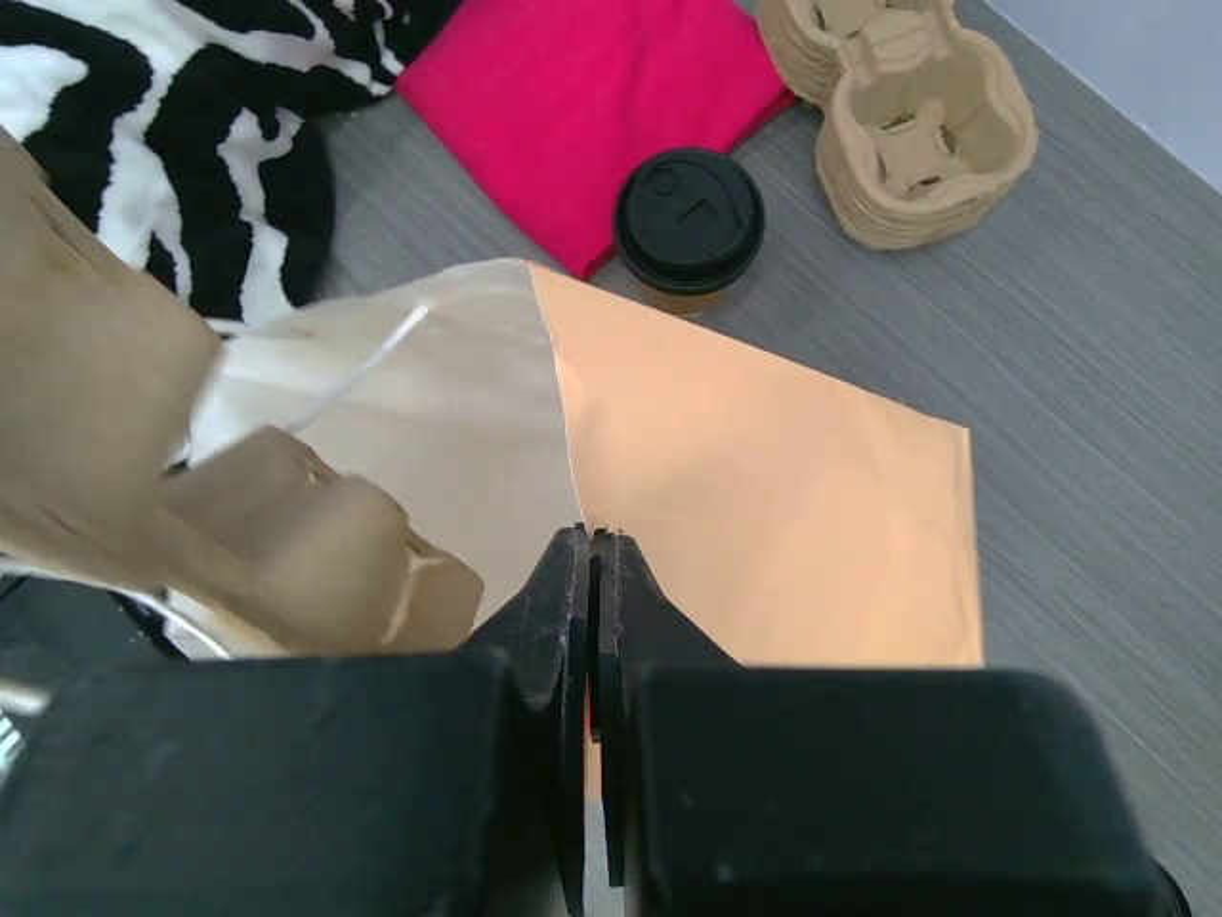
Query: How broad is the black lid at pixel (690, 211)?
[A] 0.085 metres [B] 0.129 metres [C] 0.196 metres
Result: A
Query: How far is the pink cloth at pixel (548, 96) located from the black lid at pixel (690, 211)?
[A] 0.247 metres [B] 0.174 metres
Result: B
Query: How far away from the viewer does the black lid at pixel (690, 211) sit?
[A] 0.424 metres [B] 0.930 metres
Result: A
